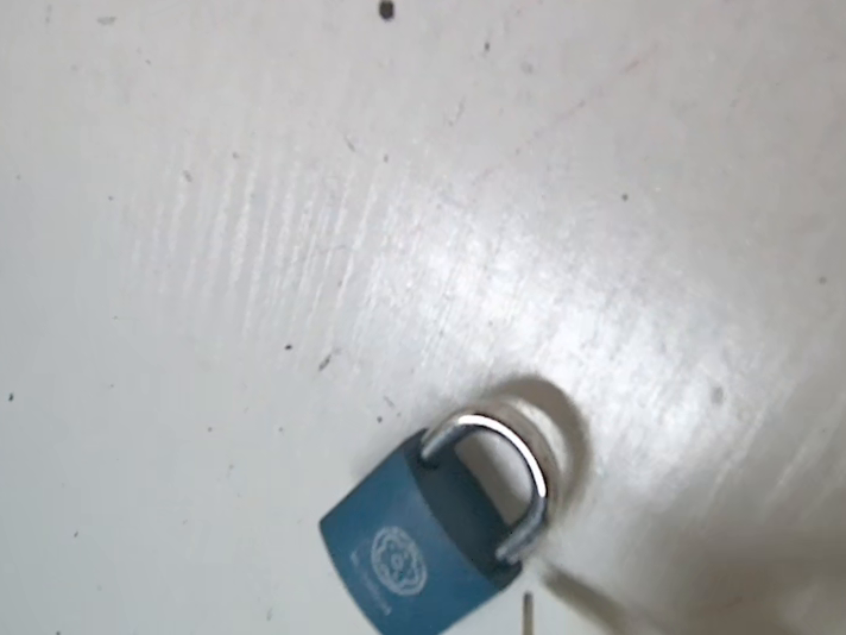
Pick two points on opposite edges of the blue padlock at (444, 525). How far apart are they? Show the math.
True size ≈ 2.4 cm
Opposite edges: (392, 452), (494, 595)
Apparent size = √((494 - 392)² + (595 - 452)²) = 176 px
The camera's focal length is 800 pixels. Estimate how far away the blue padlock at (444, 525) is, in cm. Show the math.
Depth = focal length · true size / apparent size = 800 · 2.4 / 176 = 10.9 cm
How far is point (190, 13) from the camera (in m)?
0.13
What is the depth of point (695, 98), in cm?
9.5
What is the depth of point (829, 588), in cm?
9.8
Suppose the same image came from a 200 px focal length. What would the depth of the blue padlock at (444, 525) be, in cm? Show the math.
Depth = focal length · true size / apparent size = 200 · 2.4 / 176 = 2.7 cm
